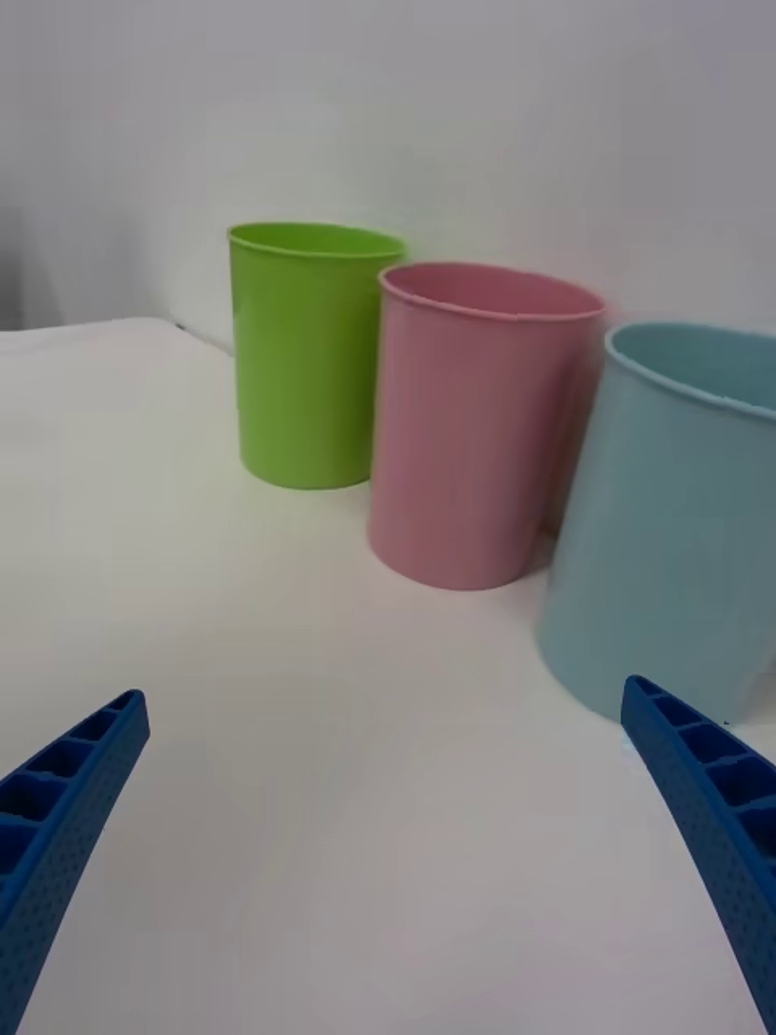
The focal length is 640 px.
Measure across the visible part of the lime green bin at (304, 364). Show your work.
Actual size ~ 26.7 cm
Opposite edges: (316, 223), (316, 489)
Size in the image = 489 - 223 = 266 px
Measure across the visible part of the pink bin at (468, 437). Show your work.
Actual size ~ 26.5 cm
Opposite edges: (477, 588), (494, 267)
Size in the image = sqrt((494 - 477)**2 + (588 - 267)**2) = 321 px
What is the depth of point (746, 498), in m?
0.309
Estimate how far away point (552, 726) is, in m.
0.402
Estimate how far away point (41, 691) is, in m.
0.387
